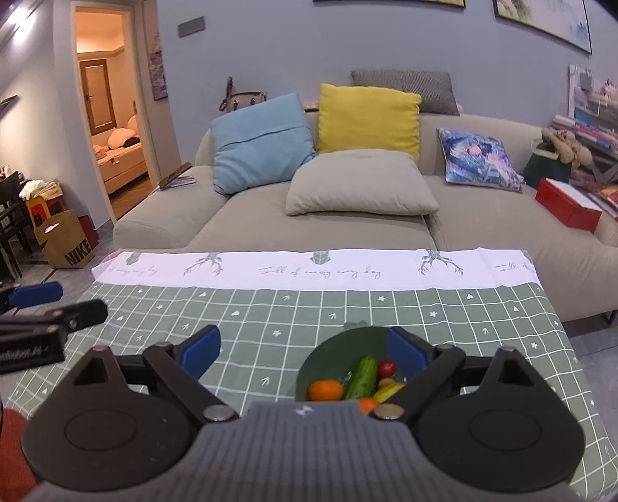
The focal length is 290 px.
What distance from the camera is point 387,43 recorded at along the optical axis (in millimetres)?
1095

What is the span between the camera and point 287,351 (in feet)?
1.541

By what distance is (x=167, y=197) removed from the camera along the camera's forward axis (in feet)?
3.224

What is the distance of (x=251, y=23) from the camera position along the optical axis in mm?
1110

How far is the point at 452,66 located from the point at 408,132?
552 millimetres

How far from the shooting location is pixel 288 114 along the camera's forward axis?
3.771 ft

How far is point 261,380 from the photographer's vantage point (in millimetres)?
424

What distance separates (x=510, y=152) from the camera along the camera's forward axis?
106.2 centimetres

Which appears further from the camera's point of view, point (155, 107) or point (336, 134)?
point (155, 107)

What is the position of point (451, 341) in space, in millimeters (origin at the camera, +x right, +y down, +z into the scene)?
(246, 139, 432)

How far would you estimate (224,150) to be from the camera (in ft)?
3.775

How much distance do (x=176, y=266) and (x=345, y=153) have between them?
0.714 meters

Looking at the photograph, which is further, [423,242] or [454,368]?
[423,242]

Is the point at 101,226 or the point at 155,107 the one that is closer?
the point at 101,226

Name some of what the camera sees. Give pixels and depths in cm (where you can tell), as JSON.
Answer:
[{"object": "yellow fruit", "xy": [387, 392]}, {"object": "doorway", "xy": [112, 111], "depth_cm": 391.1}, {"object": "red box", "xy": [566, 209]}, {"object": "dark green bowl", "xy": [340, 347], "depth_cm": 39.2}, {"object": "cucumber", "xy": [361, 377], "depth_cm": 35.9}, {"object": "Nike paper bag", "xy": [68, 240], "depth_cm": 150.4}]

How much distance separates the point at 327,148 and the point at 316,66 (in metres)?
0.510

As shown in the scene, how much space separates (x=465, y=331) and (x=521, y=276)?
254mm

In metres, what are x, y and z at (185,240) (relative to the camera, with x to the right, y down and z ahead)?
(-0.388, -0.063, 0.878)
